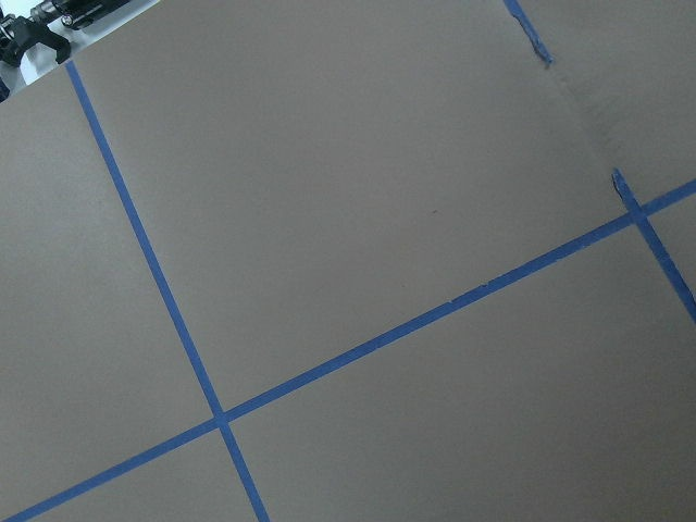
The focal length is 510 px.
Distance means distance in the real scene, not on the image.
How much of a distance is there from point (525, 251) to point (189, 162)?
322mm

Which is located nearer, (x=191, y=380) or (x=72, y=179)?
(x=191, y=380)

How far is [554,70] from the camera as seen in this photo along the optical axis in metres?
0.43

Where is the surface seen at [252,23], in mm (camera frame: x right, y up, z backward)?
(-92, 232, -487)

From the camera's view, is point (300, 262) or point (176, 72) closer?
point (300, 262)

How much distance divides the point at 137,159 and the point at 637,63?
0.46 m

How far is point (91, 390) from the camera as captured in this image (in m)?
0.49

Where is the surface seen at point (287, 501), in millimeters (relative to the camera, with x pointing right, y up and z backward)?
(-54, -212, -451)

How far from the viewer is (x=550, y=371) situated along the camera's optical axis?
41.7cm

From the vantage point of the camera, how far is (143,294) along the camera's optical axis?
490 millimetres

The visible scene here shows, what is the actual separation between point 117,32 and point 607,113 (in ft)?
1.55

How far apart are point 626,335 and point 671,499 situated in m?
0.13

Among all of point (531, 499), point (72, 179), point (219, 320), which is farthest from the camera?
point (72, 179)

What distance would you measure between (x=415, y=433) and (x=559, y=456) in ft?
0.38

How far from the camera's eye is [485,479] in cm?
42.1

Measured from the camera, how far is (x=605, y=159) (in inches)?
16.53

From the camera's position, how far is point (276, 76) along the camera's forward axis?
479 mm

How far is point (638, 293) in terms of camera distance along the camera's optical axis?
16.08 inches

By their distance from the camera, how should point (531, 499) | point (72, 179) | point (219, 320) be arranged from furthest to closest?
point (72, 179)
point (219, 320)
point (531, 499)

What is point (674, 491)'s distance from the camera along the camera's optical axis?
39.4cm

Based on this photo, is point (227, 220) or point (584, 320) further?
point (227, 220)

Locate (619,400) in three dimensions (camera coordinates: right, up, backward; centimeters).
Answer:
(21.8, -11.0, -40.6)

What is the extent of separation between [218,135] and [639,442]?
45.3cm
